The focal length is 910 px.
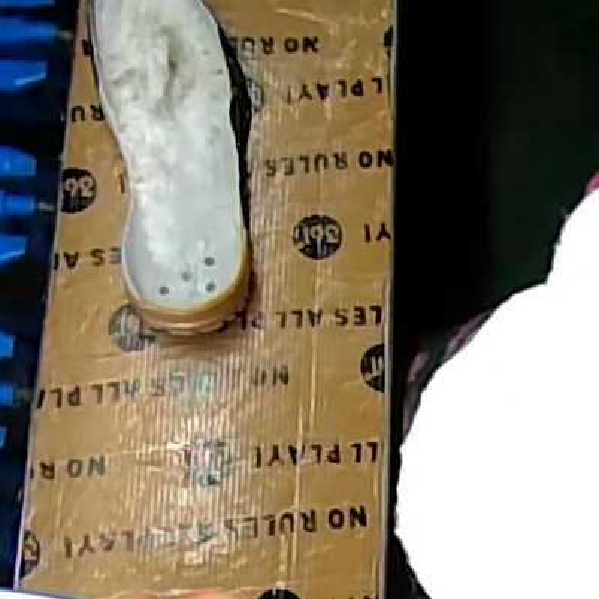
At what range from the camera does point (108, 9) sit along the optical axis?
2.069 ft

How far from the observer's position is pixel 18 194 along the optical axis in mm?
683

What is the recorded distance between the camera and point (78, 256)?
635mm

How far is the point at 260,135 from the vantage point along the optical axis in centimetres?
66.4

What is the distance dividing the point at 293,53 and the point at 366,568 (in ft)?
1.22

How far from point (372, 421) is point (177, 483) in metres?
0.14

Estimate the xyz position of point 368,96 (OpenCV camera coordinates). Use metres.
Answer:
(0.050, -0.147, 0.669)

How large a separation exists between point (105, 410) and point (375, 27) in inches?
13.41

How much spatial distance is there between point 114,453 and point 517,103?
86.6cm

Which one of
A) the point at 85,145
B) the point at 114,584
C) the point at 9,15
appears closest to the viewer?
the point at 114,584

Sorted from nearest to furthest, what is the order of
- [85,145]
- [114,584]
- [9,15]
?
[114,584]
[85,145]
[9,15]

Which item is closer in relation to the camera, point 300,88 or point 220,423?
point 220,423

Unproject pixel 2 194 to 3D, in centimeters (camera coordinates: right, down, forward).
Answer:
(-22.0, -7.7, 68.0)

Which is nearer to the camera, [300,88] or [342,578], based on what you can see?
[342,578]

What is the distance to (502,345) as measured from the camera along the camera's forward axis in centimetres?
25.8

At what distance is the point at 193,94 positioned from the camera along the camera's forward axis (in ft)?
2.12

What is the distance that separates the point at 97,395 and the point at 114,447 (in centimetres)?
3.7

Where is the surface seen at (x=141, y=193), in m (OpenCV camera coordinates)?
(-0.106, -0.070, 0.612)

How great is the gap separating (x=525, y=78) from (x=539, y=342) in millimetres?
1035

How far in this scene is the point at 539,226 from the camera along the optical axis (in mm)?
1397

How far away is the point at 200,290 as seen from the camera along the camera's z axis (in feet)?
1.98

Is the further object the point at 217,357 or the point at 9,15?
the point at 9,15

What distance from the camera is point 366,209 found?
648 mm
